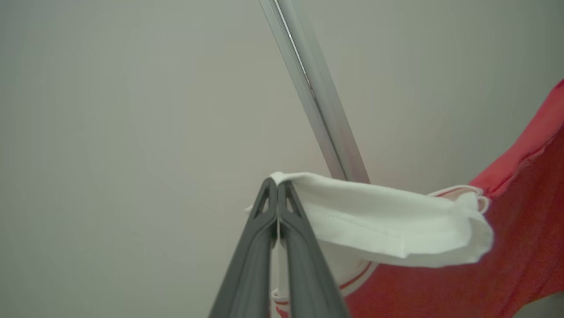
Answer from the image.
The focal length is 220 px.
Does pixel <127, 77> lie farther from the camera than the silver metal bar located at <317, 97>? Answer yes or no.
no
Does pixel <435, 184> lie farther from the camera than pixel <154, 132>? Answer yes or no.
yes
Estimate depth: pixel <144, 60>. Measure in cm.
30.9
Distance of pixel <66, 31> relative to the silver metal bar located at <317, 97>, in cm?
38.7
Estimate how far from the lens pixel <66, 31> is. Measure in cm.
27.4
